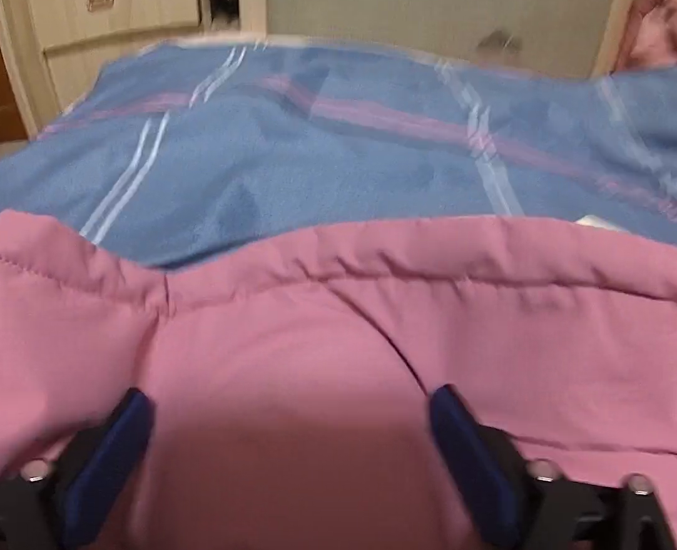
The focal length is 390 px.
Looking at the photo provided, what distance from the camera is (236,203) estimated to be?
0.245 m

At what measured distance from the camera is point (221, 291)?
6.25 inches

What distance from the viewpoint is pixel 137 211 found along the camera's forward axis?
234mm

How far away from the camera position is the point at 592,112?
18.82 inches

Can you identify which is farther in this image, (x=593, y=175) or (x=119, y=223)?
(x=593, y=175)

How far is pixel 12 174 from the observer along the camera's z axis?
10.80 inches

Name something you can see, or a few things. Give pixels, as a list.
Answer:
- pink garment (413, 329)

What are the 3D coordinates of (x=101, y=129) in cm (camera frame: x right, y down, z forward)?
(-23.5, -15.3, 31.9)

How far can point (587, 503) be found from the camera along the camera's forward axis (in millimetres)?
59

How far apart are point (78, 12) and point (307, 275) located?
0.952 meters

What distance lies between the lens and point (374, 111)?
1.202 feet

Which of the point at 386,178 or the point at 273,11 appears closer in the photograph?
the point at 386,178

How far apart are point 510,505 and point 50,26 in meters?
1.113

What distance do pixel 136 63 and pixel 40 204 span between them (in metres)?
0.346

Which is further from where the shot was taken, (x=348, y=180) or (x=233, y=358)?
(x=348, y=180)

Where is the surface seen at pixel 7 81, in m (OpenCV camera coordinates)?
(-1.350, -0.857, 1.013)

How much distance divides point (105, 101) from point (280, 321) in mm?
410

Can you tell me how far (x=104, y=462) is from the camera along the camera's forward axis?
2.82 inches
